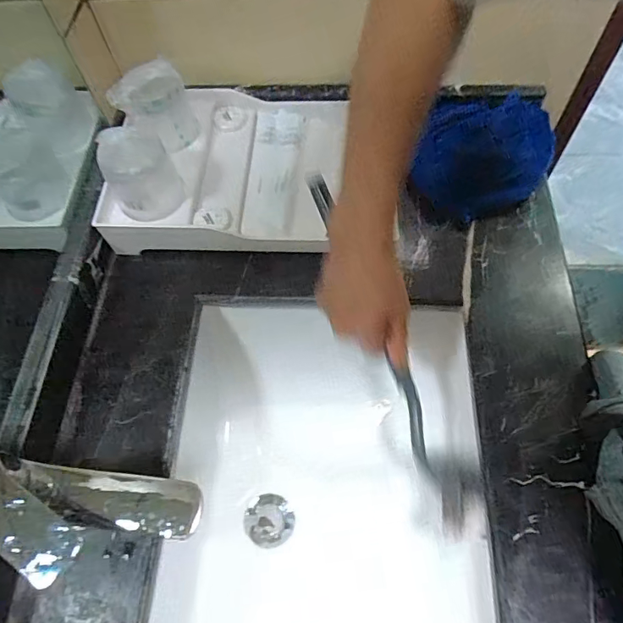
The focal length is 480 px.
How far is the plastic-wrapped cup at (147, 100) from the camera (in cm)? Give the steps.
Edge pixels: (129, 70), (191, 144)
Physical span ≈ 11.5 cm
Span in the image = √((191 - 129)² + (144 - 70)²) = 97 px
Depth = focal length · physical span / span in the image = 480 · 11.5 / 97 = 56.9 cm
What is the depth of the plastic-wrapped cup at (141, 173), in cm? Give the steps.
Edge pixels: (114, 126), (164, 218)
Physical span ≈ 11.6 cm
Span in the image = √((164 - 114)² + (218 - 126)²) = 105 px
Depth = focal length · physical span / span in the image = 480 · 11.6 / 105 = 53.0 cm
